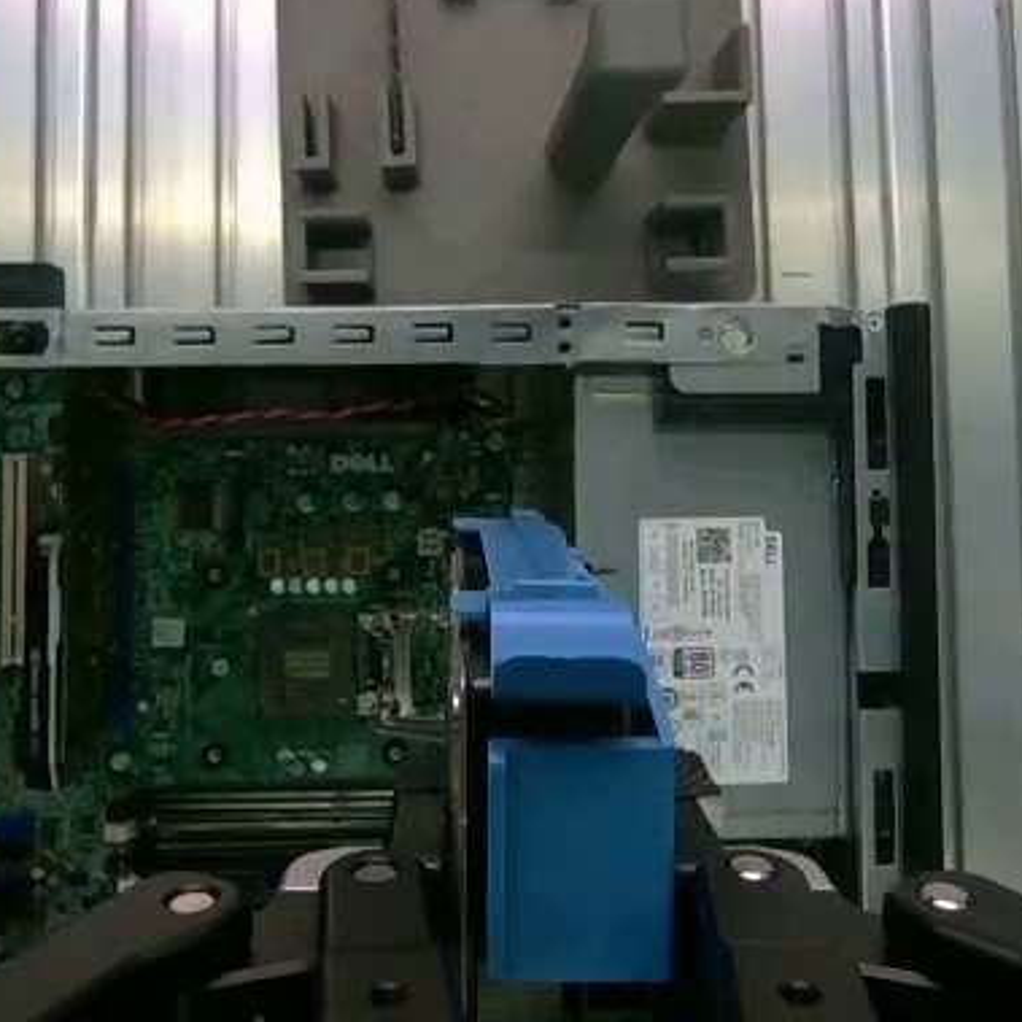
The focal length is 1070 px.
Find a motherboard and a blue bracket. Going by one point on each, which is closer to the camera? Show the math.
Motherboard: pixel (190, 629), depth: about 44.7 cm
Blue bracket: pixel (578, 807), depth: about 11.8 cm
Compare the depths: 11.8 < 44.7
Closer to the camera: blue bracket
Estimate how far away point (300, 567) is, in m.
0.448
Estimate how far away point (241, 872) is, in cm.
43.0
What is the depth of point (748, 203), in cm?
47.6
